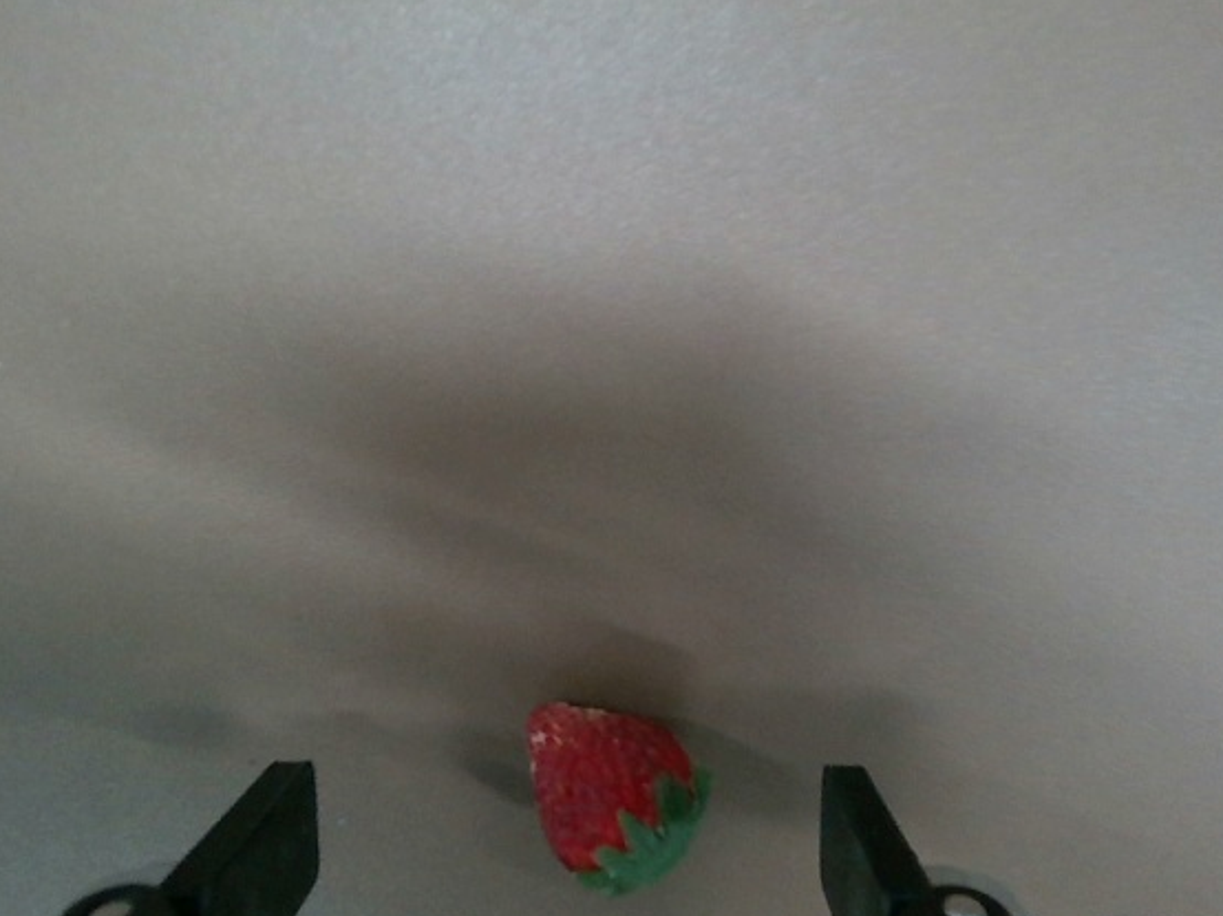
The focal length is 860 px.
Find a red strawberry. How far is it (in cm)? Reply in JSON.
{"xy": [621, 791], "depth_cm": 15.0}
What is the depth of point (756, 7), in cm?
13.2
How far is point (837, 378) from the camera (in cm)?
14.9
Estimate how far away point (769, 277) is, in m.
0.144
